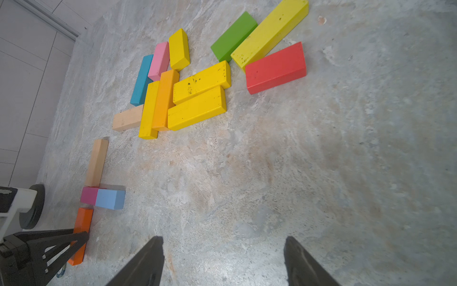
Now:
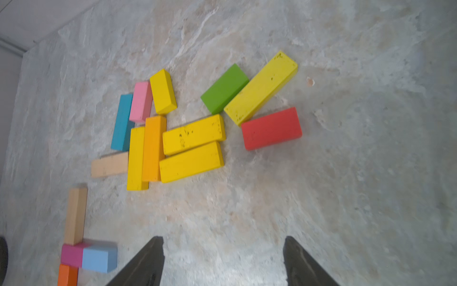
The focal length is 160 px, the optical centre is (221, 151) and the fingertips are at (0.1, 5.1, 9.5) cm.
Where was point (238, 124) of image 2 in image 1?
[243, 66]
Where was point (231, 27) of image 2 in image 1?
out of view
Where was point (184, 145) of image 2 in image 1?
[191, 93]
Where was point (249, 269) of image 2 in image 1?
[240, 209]
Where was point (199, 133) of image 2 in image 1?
[205, 80]
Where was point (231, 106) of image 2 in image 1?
[238, 51]
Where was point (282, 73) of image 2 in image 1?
[291, 11]
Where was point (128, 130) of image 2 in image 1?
[145, 85]
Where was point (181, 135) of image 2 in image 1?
[189, 83]
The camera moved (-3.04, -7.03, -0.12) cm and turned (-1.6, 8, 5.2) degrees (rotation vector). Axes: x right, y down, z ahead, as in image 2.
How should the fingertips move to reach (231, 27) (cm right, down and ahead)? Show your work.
Same point in image 1: out of view, so can't triangulate
Estimated depth ≈ 23.2 cm
Right of the camera ≈ 1.4 cm
Down from the camera ≈ -16.8 cm
Offset = (right, down, depth) - fingertips = (1.4, -16.8, 23.2) - (0.1, 5.1, 9.5) = (1.3, -21.9, 13.7) cm
Between the fingers? no
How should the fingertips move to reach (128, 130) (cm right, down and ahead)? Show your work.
Same point in image 1: (145, 85)
Lens distortion: small, but non-square pixels can throw off triangulation
Estimated depth ≈ 26.8 cm
Right of the camera ≈ -15.6 cm
Down from the camera ≈ -3.3 cm
Offset = (right, down, depth) - fingertips = (-15.6, -3.3, 26.8) - (0.1, 5.1, 9.5) = (-15.7, -8.4, 17.3) cm
Between the fingers? no
